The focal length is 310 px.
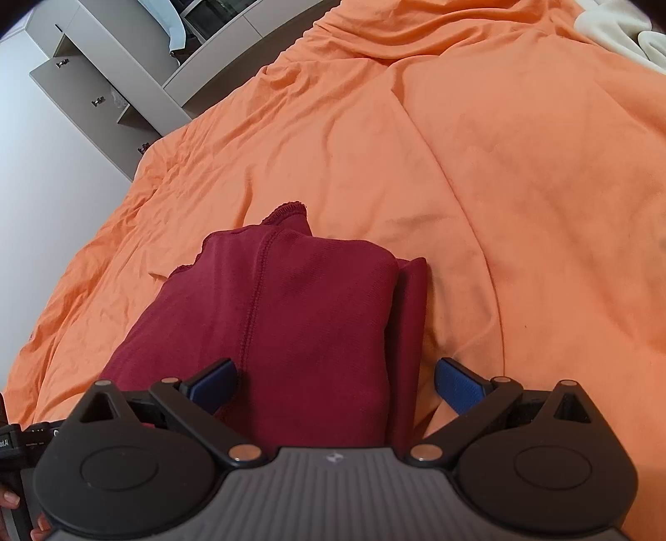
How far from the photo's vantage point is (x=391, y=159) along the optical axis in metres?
0.246

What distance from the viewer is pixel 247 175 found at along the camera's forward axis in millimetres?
434

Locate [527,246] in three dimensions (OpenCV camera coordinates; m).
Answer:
(0.096, -0.022, 0.134)

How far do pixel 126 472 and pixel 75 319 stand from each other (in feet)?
3.220

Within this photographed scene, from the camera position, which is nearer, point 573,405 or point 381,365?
point 573,405

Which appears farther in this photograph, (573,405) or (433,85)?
(433,85)

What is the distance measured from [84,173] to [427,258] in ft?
7.264

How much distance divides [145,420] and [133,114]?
257.3 cm

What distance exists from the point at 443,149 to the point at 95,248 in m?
1.120

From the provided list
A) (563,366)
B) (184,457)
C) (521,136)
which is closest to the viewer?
(184,457)

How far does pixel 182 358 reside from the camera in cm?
15.2

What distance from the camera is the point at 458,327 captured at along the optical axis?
0.442ft

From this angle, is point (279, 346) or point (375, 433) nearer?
point (375, 433)

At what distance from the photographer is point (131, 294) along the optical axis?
51.0 cm

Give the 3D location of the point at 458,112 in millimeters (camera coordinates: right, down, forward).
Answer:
(93, -137, 195)

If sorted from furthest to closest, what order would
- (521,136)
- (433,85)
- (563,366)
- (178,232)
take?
(178,232) > (433,85) > (521,136) > (563,366)

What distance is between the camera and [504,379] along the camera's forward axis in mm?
92

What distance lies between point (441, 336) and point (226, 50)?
181.9cm

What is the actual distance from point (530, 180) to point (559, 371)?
0.108m

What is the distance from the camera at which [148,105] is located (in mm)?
1461

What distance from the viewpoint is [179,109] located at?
150.6 centimetres

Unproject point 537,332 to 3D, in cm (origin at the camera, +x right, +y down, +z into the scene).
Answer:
(8.5, 1.8, 11.0)

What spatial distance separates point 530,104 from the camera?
0.506 feet
